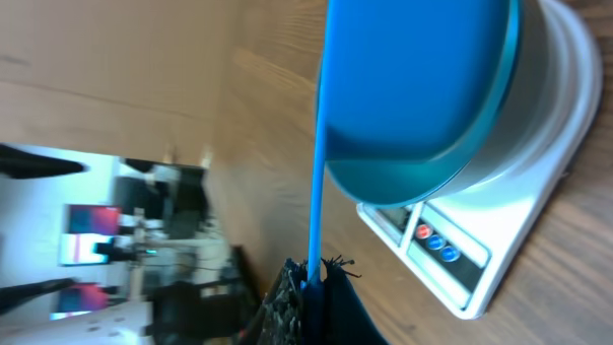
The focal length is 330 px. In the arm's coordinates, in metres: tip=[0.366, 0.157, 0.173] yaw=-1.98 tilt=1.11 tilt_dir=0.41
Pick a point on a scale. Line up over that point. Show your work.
Scale: at (454, 234)
Going straight down, the gripper lands at: (578, 261)
Offset right in the picture: about -0.069 m
Offset up in the picture: about 0.016 m
Picture right, in the arm's axes = (cos(yaw), sin(yaw)) = (cos(-1.98), sin(-1.98)) = (-0.398, -0.917)
Picture up, in the arm's axes = (-sin(yaw), cos(yaw)) = (0.917, -0.398)
Move = offset right * picture right + offset up * picture up = -0.069 * (-0.398, -0.917) + 0.016 * (0.917, -0.398) = (0.042, 0.057) m
Target = tip + move = (0.366, 0.157) + (0.042, 0.057) = (0.408, 0.214) m
Length of the move = sqrt(0.042^2 + 0.057^2) = 0.071 m
Lined up before moving (within 0.02 m)? 0.071 >= 0.02, so no
